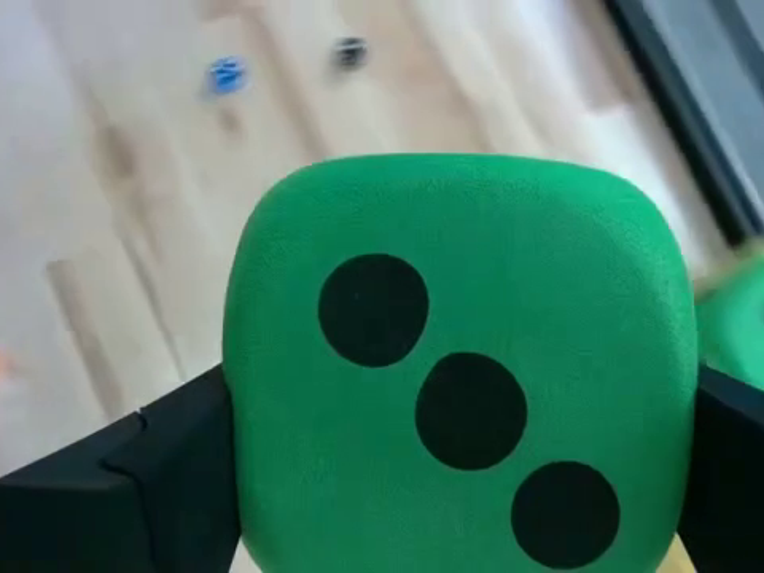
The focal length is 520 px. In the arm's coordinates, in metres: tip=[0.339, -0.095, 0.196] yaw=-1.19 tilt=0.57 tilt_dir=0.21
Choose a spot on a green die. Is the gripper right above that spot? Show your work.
Green die: at (462, 327)
Spot straight below the gripper: (462, 373)
Error right in the picture ≈ -0.006 m
Error up in the picture ≈ 0.006 m
Picture right, in the arm's axes = (cos(yaw), sin(yaw)) = (cos(-1.19), sin(-1.19)) = (0.372, -0.928)
Picture up, in the arm's axes = (-sin(yaw), cos(yaw)) = (0.928, 0.372)
Move = error right × picture right + error up × picture up = -0.006 × (0.372, -0.928) + 0.006 × (0.928, 0.372) = (0.003, 0.008) m
Goal = tip + move = (0.339, -0.095) + (0.003, 0.008) = (0.342, -0.087) m
Length of the move = √(0.003² + 0.008²) = 0.009 m
Lined up (within 0.02 m)? 0.009 < 0.02, so yes
